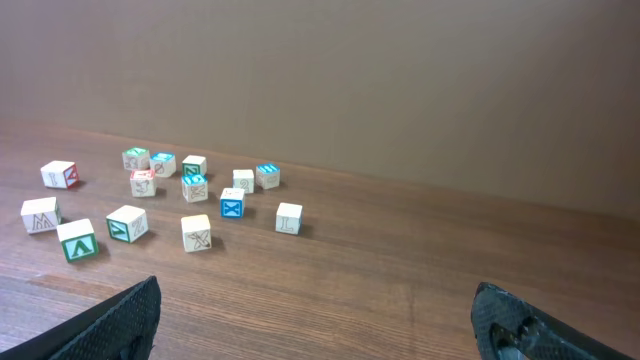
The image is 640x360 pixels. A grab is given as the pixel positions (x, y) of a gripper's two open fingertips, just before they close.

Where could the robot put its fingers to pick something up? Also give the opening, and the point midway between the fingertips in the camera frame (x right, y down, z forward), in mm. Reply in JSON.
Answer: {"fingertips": [[218, 215], [249, 202]], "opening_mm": 56, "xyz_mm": [-116, 42, 457]}

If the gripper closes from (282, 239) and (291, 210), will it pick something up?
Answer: Yes

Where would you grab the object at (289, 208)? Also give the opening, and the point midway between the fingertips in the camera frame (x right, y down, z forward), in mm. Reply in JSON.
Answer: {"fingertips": [[271, 221], [305, 228]], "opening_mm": 47, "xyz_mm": [-38, 62, 437]}

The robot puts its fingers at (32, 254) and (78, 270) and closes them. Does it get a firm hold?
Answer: No

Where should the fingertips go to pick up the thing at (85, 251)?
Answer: [[49, 253], [108, 240]]

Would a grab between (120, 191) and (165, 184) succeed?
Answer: Yes

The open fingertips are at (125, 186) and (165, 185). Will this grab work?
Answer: Yes

